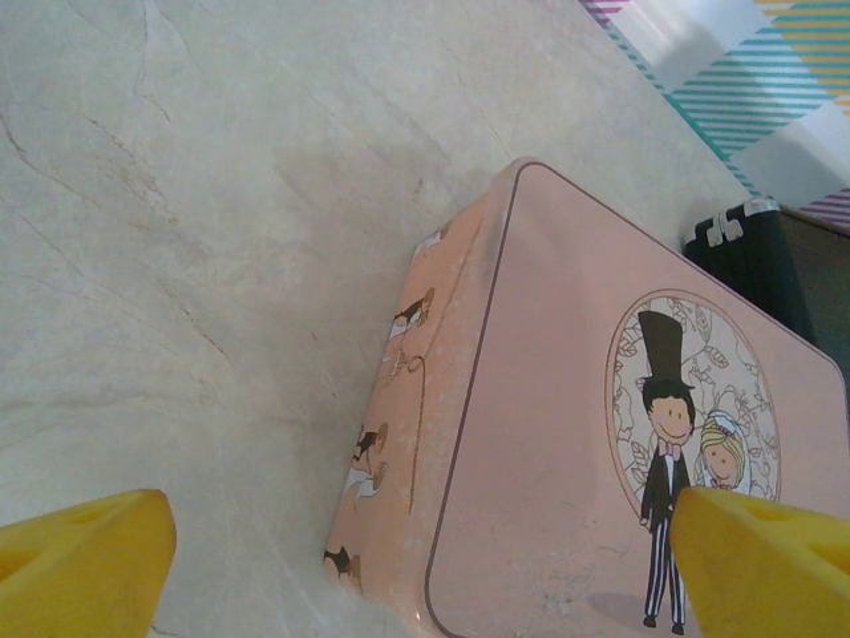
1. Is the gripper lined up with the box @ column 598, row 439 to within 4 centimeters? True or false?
false
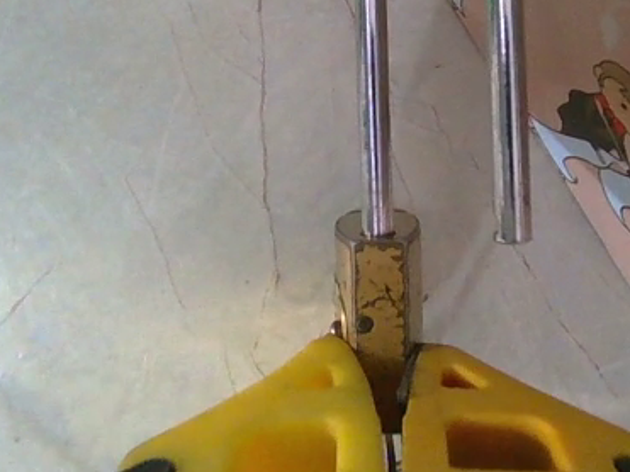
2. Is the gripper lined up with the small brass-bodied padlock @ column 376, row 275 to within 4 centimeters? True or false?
true
